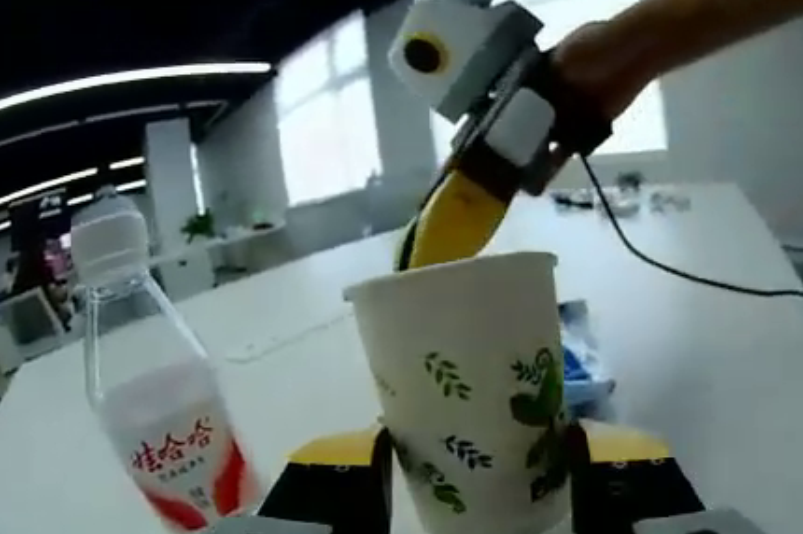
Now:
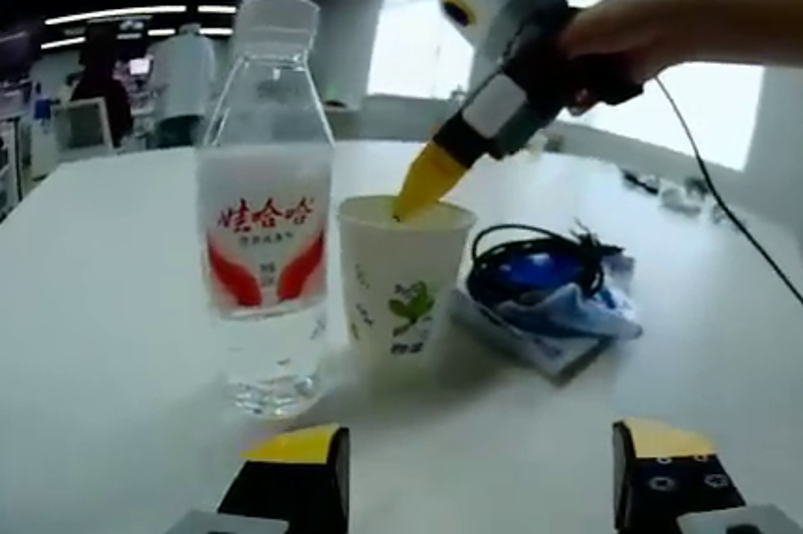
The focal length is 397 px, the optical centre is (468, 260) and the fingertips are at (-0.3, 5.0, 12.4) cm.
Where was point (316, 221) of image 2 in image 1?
[222, 435]
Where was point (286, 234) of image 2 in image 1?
[198, 459]
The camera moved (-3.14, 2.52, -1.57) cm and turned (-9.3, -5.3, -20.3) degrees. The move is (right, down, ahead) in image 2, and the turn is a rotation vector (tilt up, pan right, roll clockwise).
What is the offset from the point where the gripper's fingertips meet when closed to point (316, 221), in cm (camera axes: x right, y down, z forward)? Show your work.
Match in image 1: (222, 435)
Lens distortion: too large to triangulate
Estimated depth ≈ 13.9 cm
Right of the camera ≈ -5.6 cm
Down from the camera ≈ -1.5 cm
Offset = (right, down, depth) - fingertips = (-5.6, -1.5, 13.9) - (-0.3, 5.0, 12.4) = (-5.3, -6.5, 1.5) cm
Between the fingers? no
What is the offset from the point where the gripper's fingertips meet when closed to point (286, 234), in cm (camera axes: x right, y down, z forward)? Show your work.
Match in image 1: (198, 459)
Lens distortion: too large to triangulate
Estimated depth ≈ 13.0 cm
Right of the camera ≈ -6.5 cm
Down from the camera ≈ -0.9 cm
Offset = (right, down, depth) - fingertips = (-6.5, -0.9, 13.0) - (-0.3, 5.0, 12.4) = (-6.2, -5.9, 0.6) cm
Between the fingers? no
